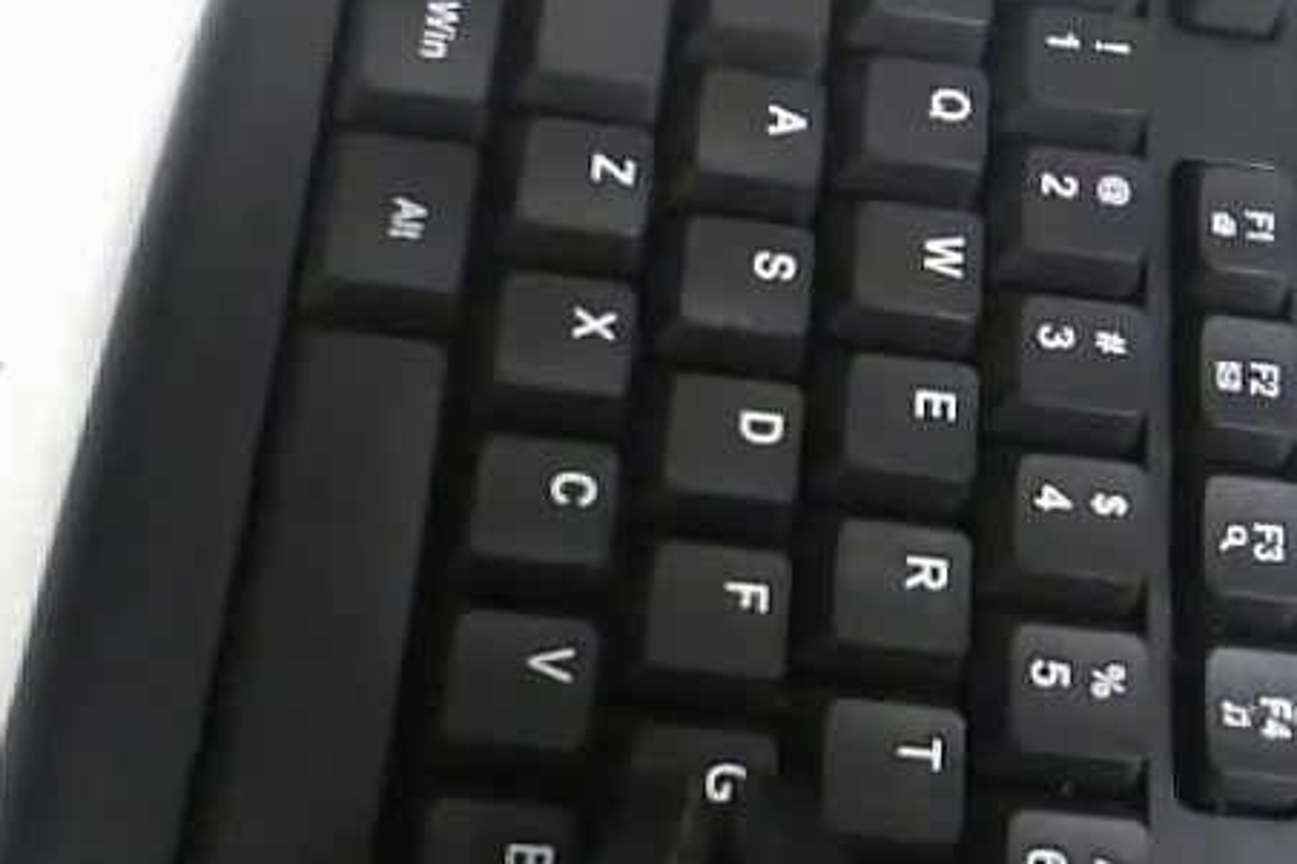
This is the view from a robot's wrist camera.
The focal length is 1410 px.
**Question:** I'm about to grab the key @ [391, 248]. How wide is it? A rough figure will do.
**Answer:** 16 mm.

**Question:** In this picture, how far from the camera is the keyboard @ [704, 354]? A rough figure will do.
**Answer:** 153 mm.

